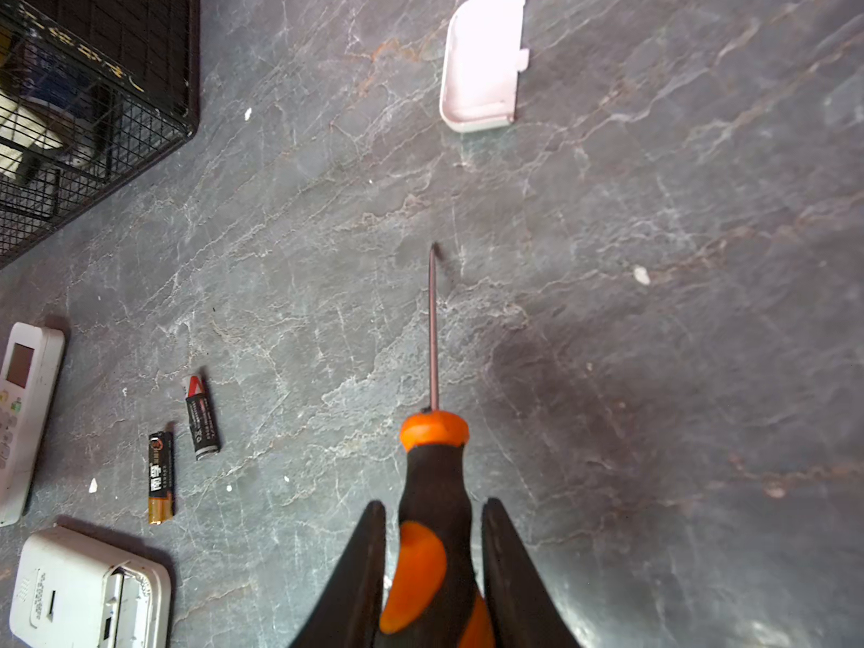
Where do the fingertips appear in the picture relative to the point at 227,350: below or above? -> The fingertips appear below the point at 227,350 in the picture.
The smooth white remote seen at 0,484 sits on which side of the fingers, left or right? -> It's left for the smooth white remote seen at 0,484.
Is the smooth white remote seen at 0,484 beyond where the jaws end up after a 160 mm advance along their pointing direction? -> no
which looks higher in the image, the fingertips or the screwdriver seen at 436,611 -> In the image, the fingertips appear higher than the screwdriver seen at 436,611.
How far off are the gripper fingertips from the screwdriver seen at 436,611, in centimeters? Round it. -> It's 3 cm.
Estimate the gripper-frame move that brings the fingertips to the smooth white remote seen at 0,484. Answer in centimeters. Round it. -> In the end effector's own frame, reaching the smooth white remote seen at 0,484 takes a move of 29 cm to the left, 12 cm down and 11 cm forward.
